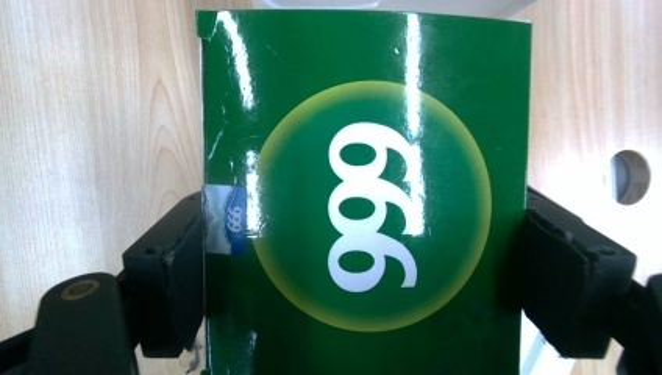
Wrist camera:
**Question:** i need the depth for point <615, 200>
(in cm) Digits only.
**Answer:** 30.2

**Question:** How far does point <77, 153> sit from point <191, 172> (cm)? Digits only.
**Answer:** 7.3

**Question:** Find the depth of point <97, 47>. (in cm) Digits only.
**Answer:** 22.4

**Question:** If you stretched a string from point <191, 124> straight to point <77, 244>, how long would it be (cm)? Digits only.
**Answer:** 11.0

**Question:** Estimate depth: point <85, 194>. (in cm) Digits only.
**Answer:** 22.5

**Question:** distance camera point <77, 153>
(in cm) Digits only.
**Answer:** 22.3

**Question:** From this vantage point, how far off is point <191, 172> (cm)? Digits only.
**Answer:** 23.6

